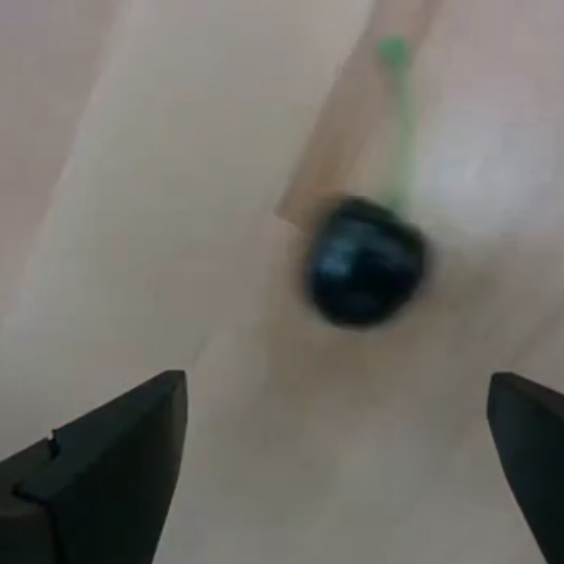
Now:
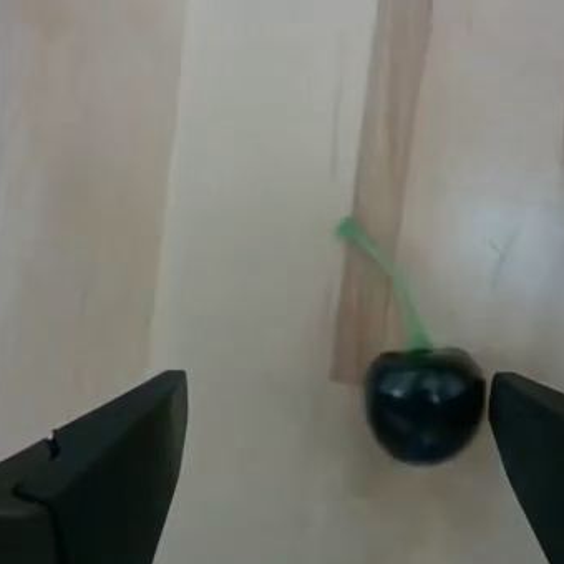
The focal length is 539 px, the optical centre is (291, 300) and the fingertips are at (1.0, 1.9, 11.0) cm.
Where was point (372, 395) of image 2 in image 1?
[315, 238]
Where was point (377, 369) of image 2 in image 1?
[330, 211]
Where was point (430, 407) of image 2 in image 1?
[371, 269]
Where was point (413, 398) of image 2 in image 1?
[356, 255]
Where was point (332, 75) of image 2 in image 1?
out of view
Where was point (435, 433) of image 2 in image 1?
[369, 295]
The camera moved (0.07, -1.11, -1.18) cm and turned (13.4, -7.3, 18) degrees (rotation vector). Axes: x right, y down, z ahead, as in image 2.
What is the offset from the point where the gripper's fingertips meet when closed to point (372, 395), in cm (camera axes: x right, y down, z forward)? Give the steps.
Same point in image 1: (315, 238)
Lens distortion: small
With the camera's turn undone = (315, 238) rotated by (-13.4, 7.3, -18) degrees = (383, 347)
Disparity in y = 347 - 395 = -48 px
Pixels from centre = 347 - 300 = 47 px
Depth = (focal length * move down - pixels from centre * move ahead) / disparity = (539 * (-1.11) - 47 * (-1.18)) / (-48) = (-598.29 - (-55.46)) / (-48) = -542.83 / (-48) = 11.3 cm
Right of the camera = (x - centre x) * depth / focal length = (372 - 291) * 11.3 / 539 = 1.7 cm
Down from the camera = (y - centre y) * depth / focal length = (395 - 300) * 11.3 / 539 = 2.0 cm
From the fingertips = (right, down, depth) - fingertips = (1.7, 2.0, 11.3) - (1.0, 1.9, 11.0) = (0.7, 0.1, 0.3) cm
If I closed now, would that point be between the fingertips? yes
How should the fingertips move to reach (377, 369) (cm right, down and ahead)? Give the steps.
Same point in image 1: (330, 211)
Lens distortion: small
With the camera's turn undone = (330, 211) rotated by (-13.4, 7.3, -18) degrees = (388, 317)
Disparity in y = 317 - 369 = -52 px
Pixels from centre = 317 - 300 = 17 px
Depth = (focal length * move down - pixels from centre * move ahead) / disparity = (539 * (-1.11) - 17 * (-1.18)) / (-52) = (-598.29 - (-20.06)) / (-52) = -578.23 / (-52) = 11.1 cm
Right of the camera = (x - centre x) * depth / focal length = (377 - 291) * 11.1 / 539 = 1.8 cm
Down from the camera = (y - centre y) * depth / focal length = (369 - 300) * 11.1 / 539 = 1.4 cm
From the fingertips = (right, down, depth) - fingertips = (1.8, 1.4, 11.1) - (1.0, 1.9, 11.0) = (0.8, -0.5, 0.1) cm
If I closed now, would that point be between the fingertips? yes
